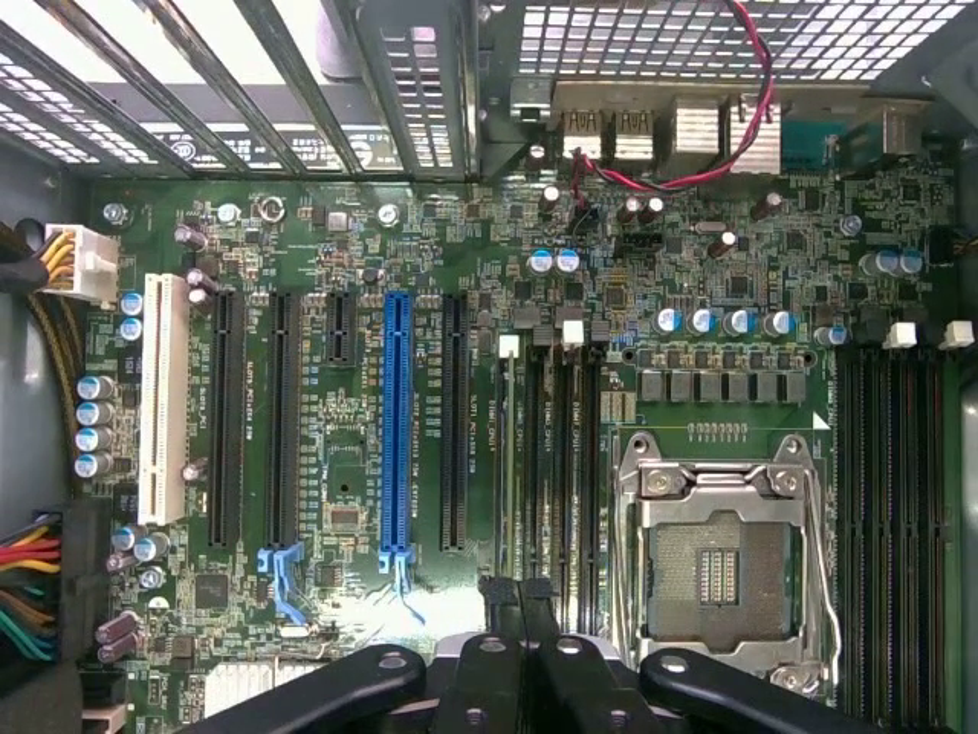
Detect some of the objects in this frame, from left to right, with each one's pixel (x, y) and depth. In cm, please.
colored wire bundle: [57, 320], 20.6 cm
colored wire bundle: [57, 256], 19.0 cm
white power connector: [97, 256], 20.2 cm
white PCI slot: [165, 324], 20.5 cm
black PCIe slot: [226, 386], 21.2 cm
black PCIe slot: [284, 350], 21.2 cm
black RAM slot: [341, 308], 21.0 cm
blue PCIe slot: [396, 549], 20.6 cm
green motherboard: [399, 399], 20.9 cm
black PCIe slot: [456, 320], 21.0 cm
black PCIe slot: [534, 431], 21.5 cm
black PCIe slot: [564, 450], 21.6 cm
black PCIe slot: [589, 487], 21.6 cm
red cable: [763, 104], 11.9 cm
black RAM slot: [891, 438], 21.9 cm

